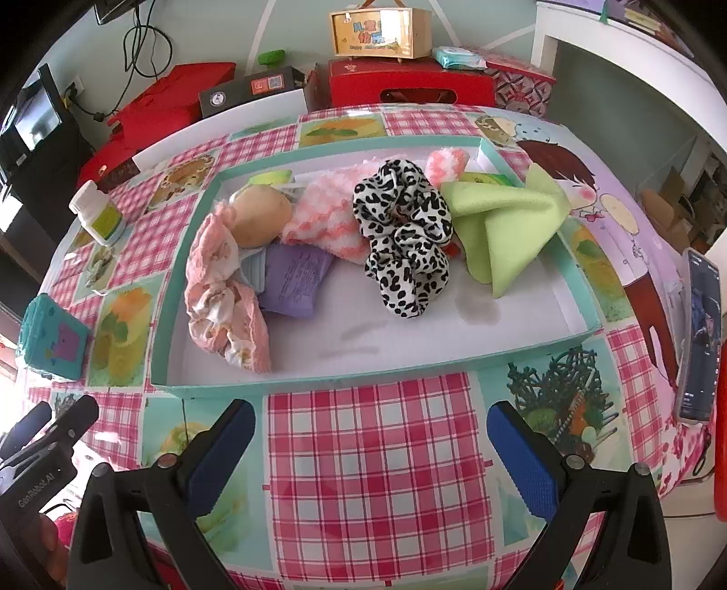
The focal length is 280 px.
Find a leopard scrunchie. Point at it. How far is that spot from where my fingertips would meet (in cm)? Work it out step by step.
Where the fingertips would meet: at (370, 396), depth ≈ 12.9 cm
Leopard scrunchie: at (406, 238), depth ≈ 15.8 cm
Forward = object depth - fingertip depth = 15.8 - 12.9 = 2.9 cm
Right of the fingertips ≈ 2.1 cm
Down from the fingertips ≈ -8.4 cm
Straight-line distance = √(forward² + right² + down²) = √(2.9² + 2.1² + (-8.4)²) = 9.1 cm
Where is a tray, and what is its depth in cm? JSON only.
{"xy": [317, 380], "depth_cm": 13.8}
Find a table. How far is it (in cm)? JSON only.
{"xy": [376, 462], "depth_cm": 14.0}
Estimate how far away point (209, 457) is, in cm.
6.8
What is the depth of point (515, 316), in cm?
17.1
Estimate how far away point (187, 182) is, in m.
0.301
